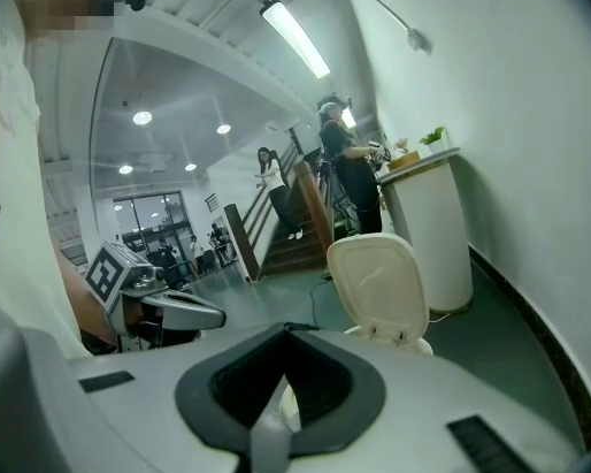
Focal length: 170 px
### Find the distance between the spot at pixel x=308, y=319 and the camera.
1.23 metres.

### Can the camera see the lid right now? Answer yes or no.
Yes.

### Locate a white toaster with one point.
Can't see any white toaster.

